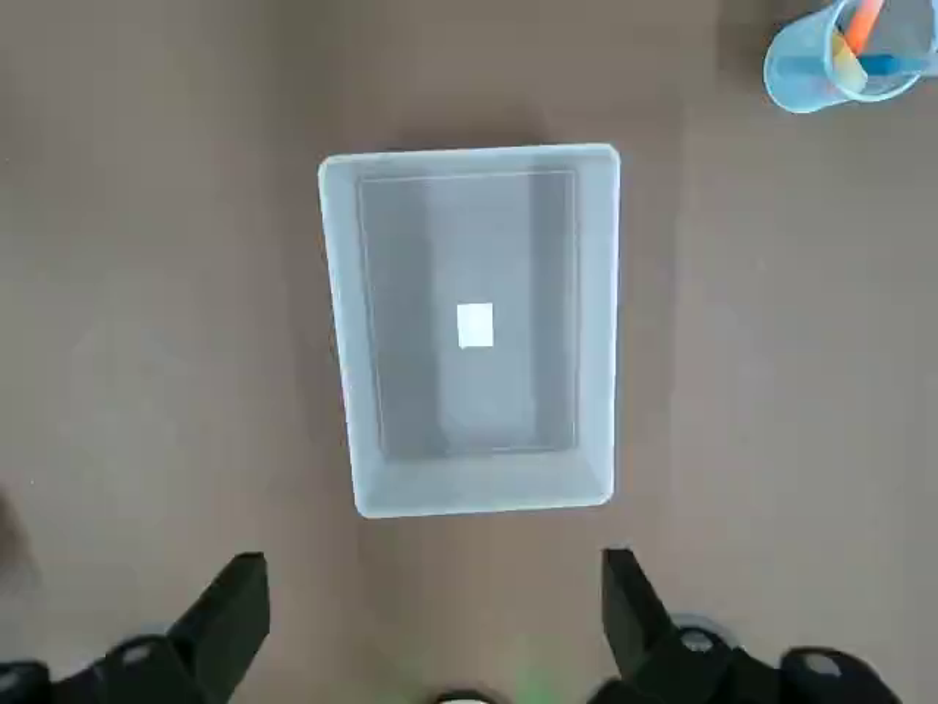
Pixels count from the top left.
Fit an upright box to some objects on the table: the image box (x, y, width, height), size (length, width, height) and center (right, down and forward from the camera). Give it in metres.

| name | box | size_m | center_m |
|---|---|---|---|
| translucent plastic bin | [320, 144, 300, 374] | [0.320, 0.243, 0.092] | [0.007, -0.020, 0.538] |

